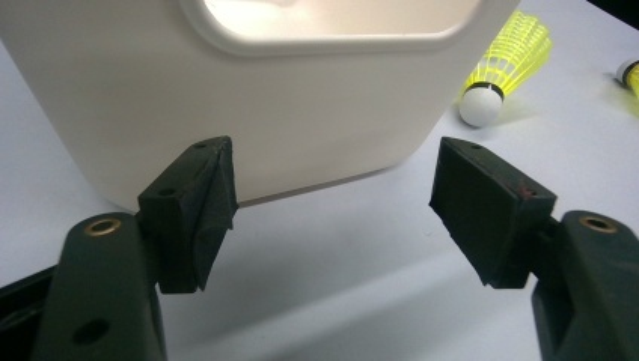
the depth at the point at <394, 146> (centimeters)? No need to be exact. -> 16 cm
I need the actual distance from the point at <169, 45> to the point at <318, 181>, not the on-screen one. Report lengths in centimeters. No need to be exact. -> 10 cm
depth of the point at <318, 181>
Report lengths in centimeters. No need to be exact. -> 16 cm
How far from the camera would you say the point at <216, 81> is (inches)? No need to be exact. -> 4 in
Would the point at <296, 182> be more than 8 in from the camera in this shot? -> No
